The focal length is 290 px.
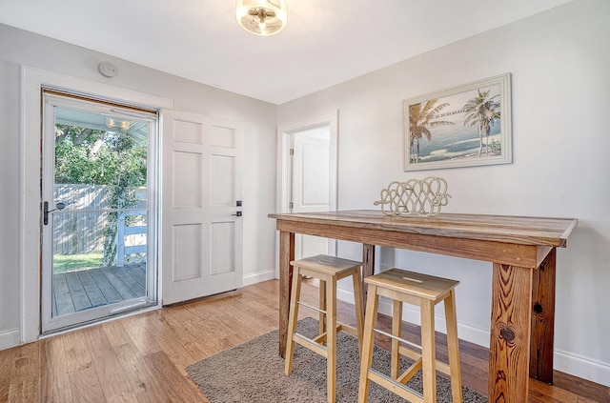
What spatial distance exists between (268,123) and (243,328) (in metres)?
2.47

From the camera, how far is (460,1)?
1757 millimetres

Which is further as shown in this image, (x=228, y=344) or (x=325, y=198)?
(x=325, y=198)

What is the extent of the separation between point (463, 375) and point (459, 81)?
207 cm

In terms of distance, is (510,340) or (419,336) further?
(419,336)

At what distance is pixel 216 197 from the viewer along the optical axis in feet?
10.4

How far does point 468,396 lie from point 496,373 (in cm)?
70

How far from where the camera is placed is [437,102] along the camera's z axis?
2312 mm

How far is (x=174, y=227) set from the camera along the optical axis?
9.44 feet

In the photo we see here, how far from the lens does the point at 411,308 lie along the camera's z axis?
2535 mm

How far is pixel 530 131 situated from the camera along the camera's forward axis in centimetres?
190

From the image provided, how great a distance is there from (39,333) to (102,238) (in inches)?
32.3

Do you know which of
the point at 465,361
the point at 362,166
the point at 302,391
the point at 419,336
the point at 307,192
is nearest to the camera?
the point at 302,391

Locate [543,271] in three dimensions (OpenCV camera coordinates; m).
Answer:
(1.40, 0.41, 1.67)

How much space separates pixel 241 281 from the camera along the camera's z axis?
336 cm

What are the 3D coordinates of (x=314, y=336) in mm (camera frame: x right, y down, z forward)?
(72, 1077, 2273)

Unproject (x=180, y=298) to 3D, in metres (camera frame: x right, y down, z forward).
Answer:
(-1.26, 0.98, 2.88)

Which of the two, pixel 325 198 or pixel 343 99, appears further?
pixel 325 198

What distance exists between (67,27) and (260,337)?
2.71 meters

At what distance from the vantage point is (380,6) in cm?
181

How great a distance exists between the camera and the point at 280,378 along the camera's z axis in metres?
1.73

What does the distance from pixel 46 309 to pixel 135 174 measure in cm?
130

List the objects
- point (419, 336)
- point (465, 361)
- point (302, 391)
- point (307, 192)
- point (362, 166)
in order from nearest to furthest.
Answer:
point (302, 391)
point (465, 361)
point (419, 336)
point (362, 166)
point (307, 192)
